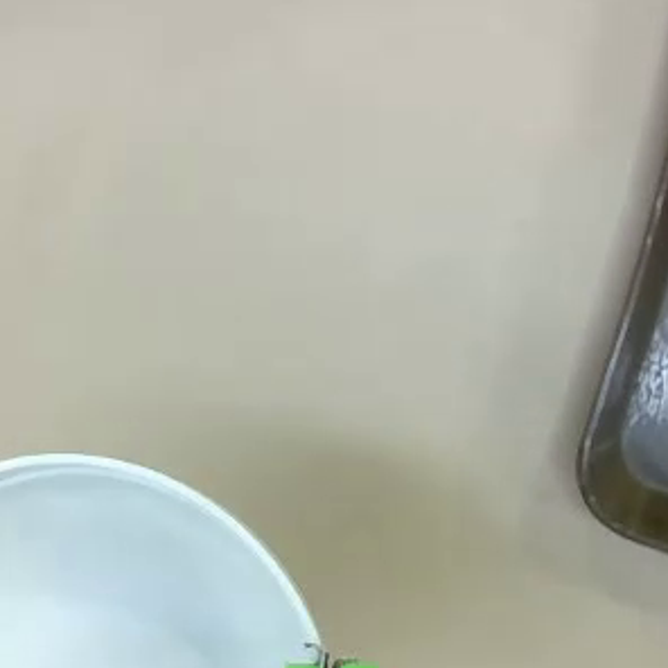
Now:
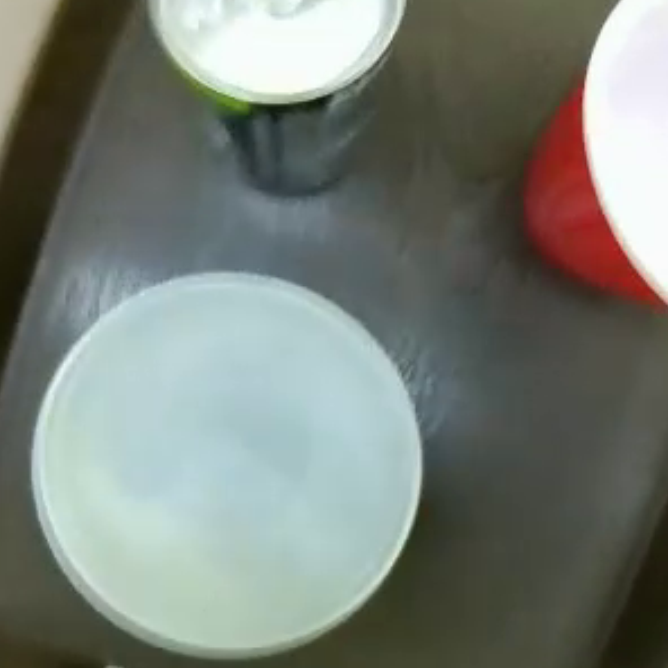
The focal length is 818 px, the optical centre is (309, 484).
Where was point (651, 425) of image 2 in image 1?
out of view
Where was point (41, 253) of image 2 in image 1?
out of view
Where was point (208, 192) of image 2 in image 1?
out of view
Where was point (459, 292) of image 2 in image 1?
out of view
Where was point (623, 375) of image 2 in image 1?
out of view
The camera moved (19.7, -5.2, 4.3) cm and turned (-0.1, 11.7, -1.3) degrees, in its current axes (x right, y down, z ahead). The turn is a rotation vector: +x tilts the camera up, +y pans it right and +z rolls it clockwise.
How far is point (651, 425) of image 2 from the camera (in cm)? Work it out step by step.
Match in image 1: out of view, so can't triangulate
Depth ~ 29.0 cm
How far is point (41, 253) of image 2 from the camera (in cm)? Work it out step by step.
Match in image 1: out of view, so can't triangulate
Depth ~ 27.3 cm
